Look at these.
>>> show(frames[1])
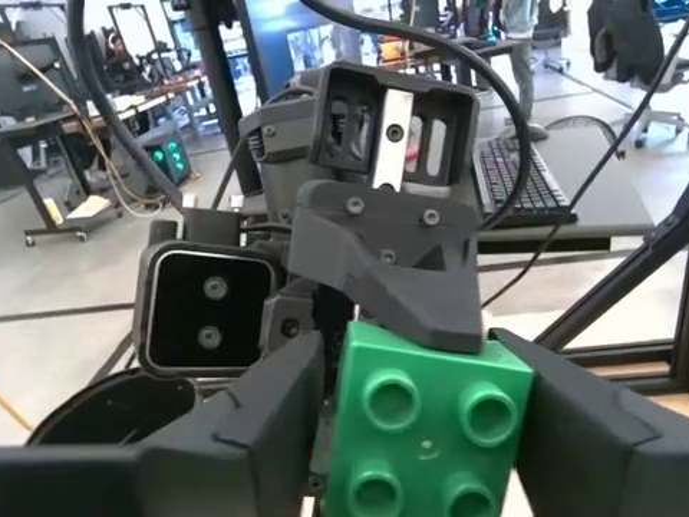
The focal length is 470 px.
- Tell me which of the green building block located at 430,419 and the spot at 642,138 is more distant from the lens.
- the spot at 642,138
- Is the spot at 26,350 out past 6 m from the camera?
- no
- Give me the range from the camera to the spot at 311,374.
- 0.09 m
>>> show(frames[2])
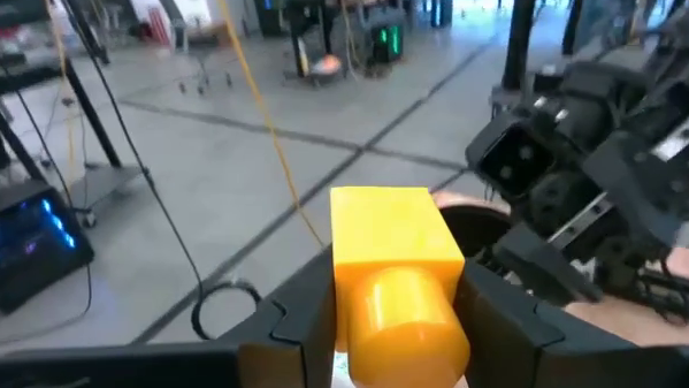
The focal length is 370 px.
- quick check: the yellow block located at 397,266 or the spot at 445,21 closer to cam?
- the yellow block located at 397,266
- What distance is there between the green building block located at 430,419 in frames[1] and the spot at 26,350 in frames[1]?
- 3.04 m
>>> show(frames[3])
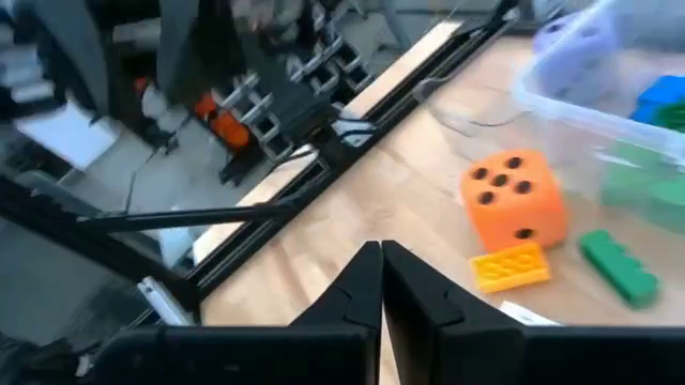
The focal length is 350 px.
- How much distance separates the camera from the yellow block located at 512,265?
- 0.34 m
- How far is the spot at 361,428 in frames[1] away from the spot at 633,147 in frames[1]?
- 4.05 m
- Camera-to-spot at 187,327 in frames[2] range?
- 1.64 m
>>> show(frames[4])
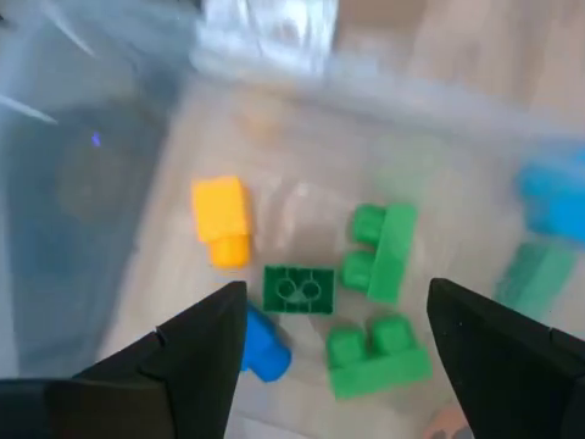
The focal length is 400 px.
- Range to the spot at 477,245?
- 0.28 m
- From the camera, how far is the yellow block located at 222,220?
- 0.25 m
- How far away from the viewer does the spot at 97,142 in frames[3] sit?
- 4.14 m
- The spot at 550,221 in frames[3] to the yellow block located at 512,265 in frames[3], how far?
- 0.06 m
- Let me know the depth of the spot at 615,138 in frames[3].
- 0.23 m
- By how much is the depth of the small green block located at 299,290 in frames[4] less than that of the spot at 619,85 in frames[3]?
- 0.17 m
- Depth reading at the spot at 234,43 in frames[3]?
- 0.18 m
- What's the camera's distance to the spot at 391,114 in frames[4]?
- 0.28 m
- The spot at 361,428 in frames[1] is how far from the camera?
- 0.08 m
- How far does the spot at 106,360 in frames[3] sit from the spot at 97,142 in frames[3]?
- 5.10 m
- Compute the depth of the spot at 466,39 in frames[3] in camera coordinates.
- 0.64 m
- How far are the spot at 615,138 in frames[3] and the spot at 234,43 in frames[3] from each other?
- 0.25 m
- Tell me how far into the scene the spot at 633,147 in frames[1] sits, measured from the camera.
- 3.40 m
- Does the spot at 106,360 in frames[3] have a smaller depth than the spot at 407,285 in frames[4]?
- yes
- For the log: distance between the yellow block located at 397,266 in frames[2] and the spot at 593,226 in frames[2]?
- 0.21 m
